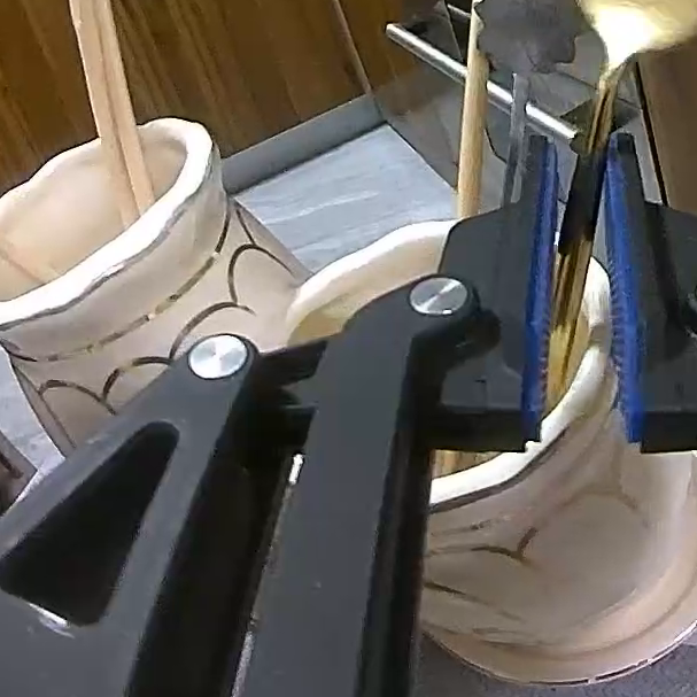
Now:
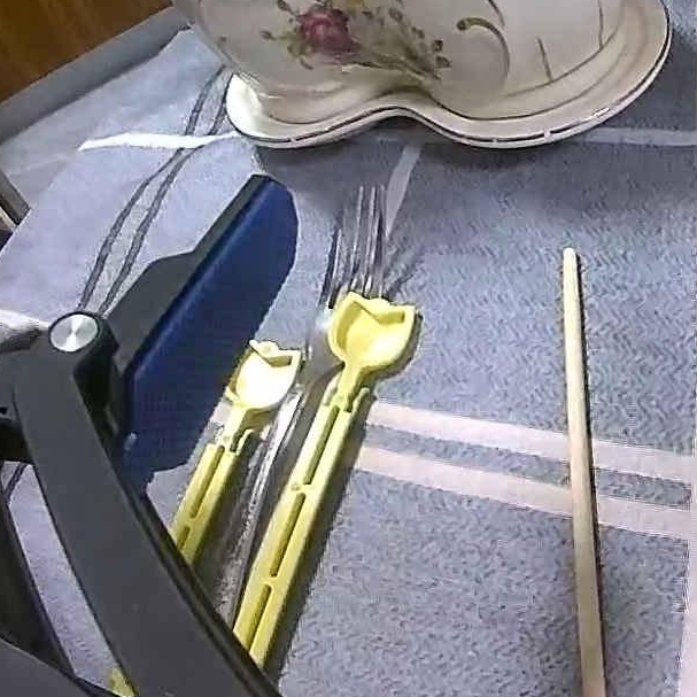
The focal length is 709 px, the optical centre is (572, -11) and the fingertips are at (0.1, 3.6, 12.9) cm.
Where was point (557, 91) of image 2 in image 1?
[599, 634]
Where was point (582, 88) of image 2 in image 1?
[633, 629]
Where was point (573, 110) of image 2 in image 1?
[623, 655]
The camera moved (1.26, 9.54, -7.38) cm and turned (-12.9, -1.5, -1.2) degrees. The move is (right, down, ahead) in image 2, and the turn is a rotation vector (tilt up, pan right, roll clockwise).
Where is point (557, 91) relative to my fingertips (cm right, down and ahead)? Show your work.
In image 1: (599, 634)
Lens distortion: too large to triangulate
Estimated depth ~ 22.6 cm
Right of the camera = (x - centre x) * depth / focal length = (557 - 572) * 22.6 / 709 = -0.5 cm
Down from the camera = (y - centre y) * depth / focal length = (91 - (-11)) * 22.6 / 709 = 3.3 cm
Offset = (right, down, depth) - fingertips = (-0.5, 3.3, 22.6) - (0.1, 3.6, 12.9) = (-0.6, -0.3, 9.7) cm
Would the fingertips close on that exact spot? no
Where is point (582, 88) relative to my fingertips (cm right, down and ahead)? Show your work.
In image 1: (633, 629)
Lens distortion: too large to triangulate
Estimated depth ~ 22.9 cm
Right of the camera = (x - centre x) * depth / focal length = (582 - 572) * 22.9 / 709 = 0.3 cm
Down from the camera = (y - centre y) * depth / focal length = (88 - (-11)) * 22.9 / 709 = 3.2 cm
Offset = (right, down, depth) - fingertips = (0.3, 3.2, 22.9) - (0.1, 3.6, 12.9) = (0.2, -0.4, 10.0) cm
Would the fingertips close on that exact spot? no
